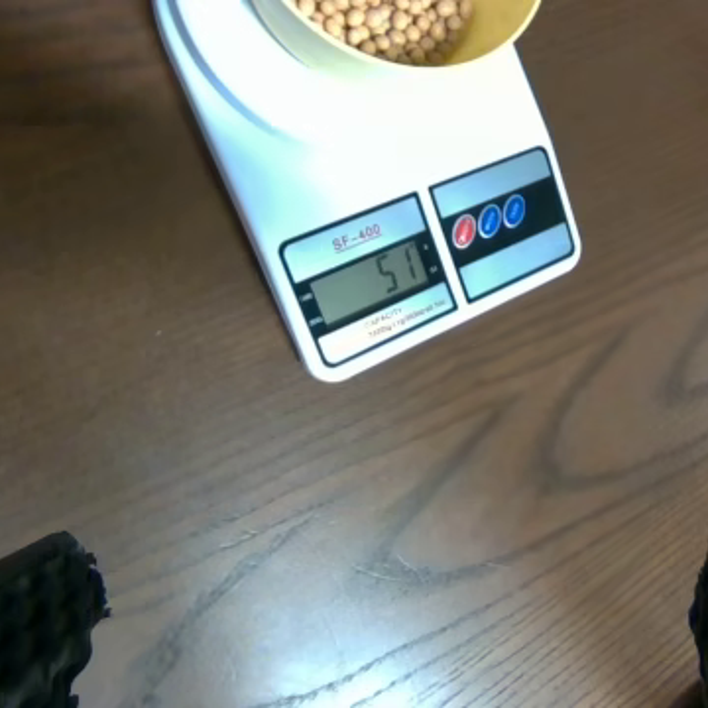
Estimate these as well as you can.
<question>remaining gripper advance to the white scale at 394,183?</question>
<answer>0.208 m</answer>
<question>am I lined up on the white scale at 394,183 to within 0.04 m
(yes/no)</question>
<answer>yes</answer>
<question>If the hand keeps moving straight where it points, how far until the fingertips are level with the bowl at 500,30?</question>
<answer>0.200 m</answer>
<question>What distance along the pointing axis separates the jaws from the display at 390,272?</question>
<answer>0.193 m</answer>
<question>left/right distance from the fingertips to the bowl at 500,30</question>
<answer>0.037 m right</answer>
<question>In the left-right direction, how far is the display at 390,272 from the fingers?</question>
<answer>0.005 m left</answer>
